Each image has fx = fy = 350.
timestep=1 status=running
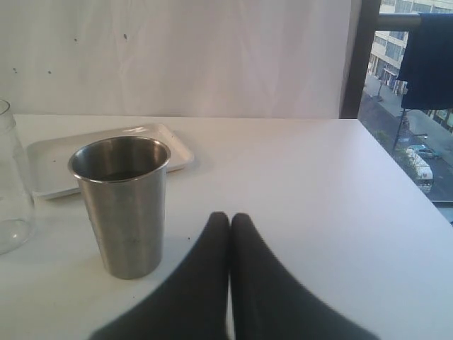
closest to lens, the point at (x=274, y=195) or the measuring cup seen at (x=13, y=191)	the measuring cup seen at (x=13, y=191)
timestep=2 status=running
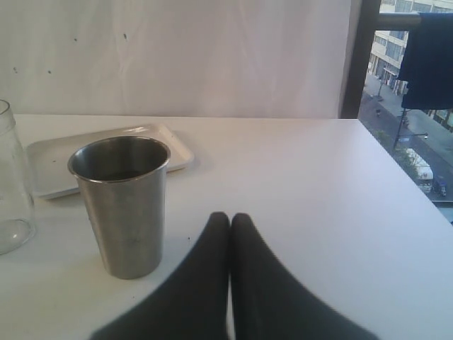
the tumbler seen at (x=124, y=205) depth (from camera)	302 millimetres
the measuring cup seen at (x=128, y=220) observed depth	312 millimetres
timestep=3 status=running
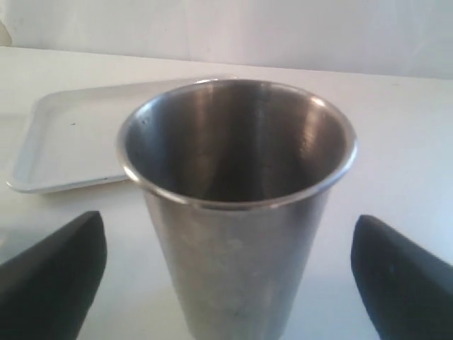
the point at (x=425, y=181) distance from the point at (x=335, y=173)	228 millimetres
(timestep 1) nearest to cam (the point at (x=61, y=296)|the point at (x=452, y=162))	the point at (x=61, y=296)
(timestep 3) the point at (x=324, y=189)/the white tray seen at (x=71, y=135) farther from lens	the white tray seen at (x=71, y=135)
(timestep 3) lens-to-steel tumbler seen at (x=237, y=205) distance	99 millimetres
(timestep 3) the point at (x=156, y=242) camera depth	247 millimetres
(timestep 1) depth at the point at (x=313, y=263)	379 millimetres
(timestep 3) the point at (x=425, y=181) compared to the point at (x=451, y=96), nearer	the point at (x=425, y=181)
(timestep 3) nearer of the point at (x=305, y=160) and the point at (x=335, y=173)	the point at (x=335, y=173)
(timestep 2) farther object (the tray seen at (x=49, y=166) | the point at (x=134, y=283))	the tray seen at (x=49, y=166)
